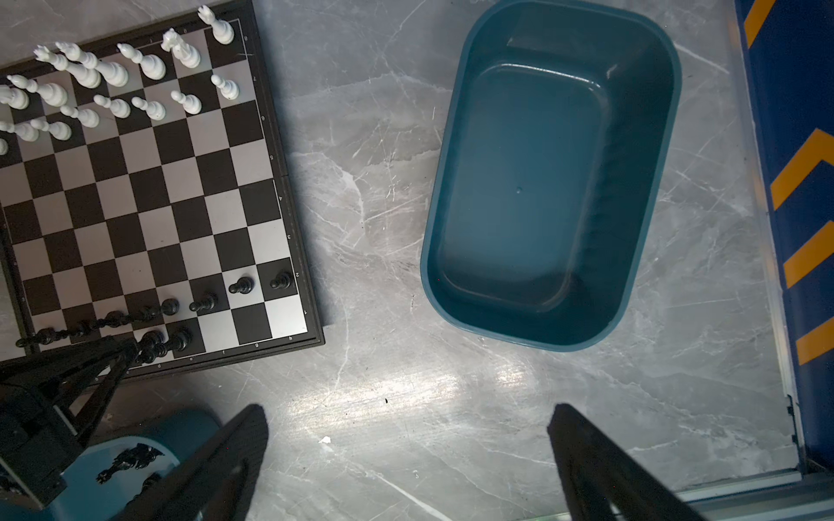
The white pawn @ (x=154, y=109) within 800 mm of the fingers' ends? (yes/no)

Yes.

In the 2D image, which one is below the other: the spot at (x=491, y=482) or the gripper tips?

The spot at (x=491, y=482).

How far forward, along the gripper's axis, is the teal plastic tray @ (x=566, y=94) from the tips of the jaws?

Approx. 250 mm.

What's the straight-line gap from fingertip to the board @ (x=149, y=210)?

Approx. 334 mm.

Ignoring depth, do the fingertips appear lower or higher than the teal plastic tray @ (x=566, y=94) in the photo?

Lower.

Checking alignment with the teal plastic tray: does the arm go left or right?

Right.

